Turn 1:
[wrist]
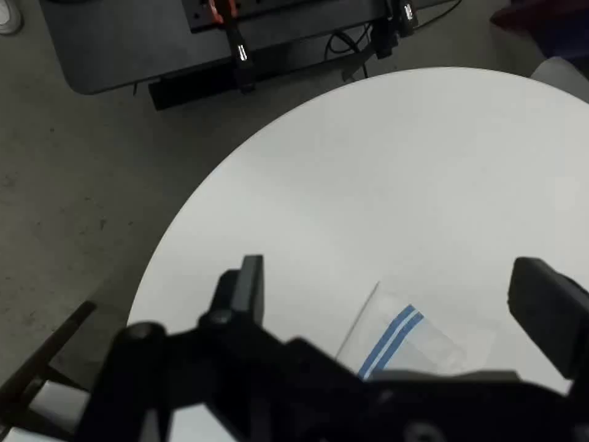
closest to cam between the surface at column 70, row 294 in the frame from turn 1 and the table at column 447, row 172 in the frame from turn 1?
The table at column 447, row 172 in the frame from turn 1.

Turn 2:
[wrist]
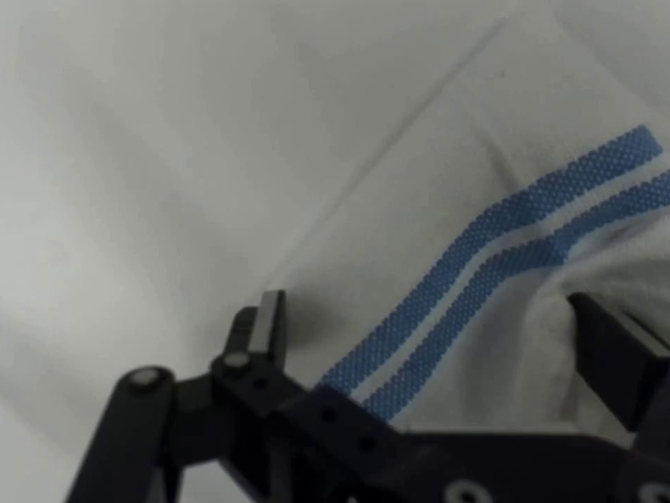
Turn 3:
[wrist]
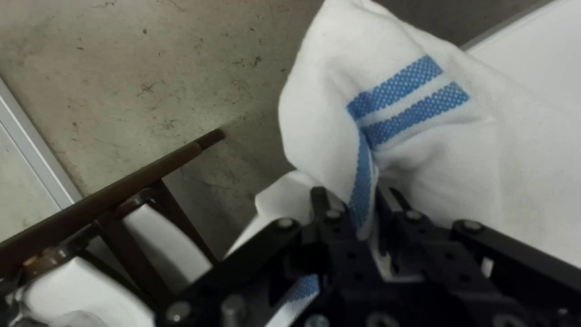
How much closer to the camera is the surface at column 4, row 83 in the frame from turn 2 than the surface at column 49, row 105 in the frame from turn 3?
110 cm.

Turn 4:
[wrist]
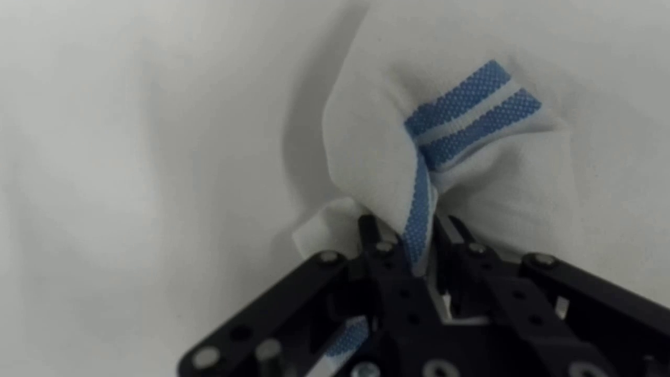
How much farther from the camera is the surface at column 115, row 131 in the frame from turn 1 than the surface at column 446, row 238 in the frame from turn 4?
128 cm.

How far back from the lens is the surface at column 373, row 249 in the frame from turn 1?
62 cm.

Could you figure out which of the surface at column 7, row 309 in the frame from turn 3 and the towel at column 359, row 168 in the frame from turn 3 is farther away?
The surface at column 7, row 309 in the frame from turn 3.

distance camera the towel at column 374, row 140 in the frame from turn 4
16 cm.

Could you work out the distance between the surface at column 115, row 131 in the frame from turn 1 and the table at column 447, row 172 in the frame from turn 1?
113 cm.

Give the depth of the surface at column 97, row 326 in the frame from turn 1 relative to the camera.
147 cm.

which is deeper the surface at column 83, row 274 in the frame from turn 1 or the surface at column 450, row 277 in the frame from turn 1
The surface at column 83, row 274 in the frame from turn 1.

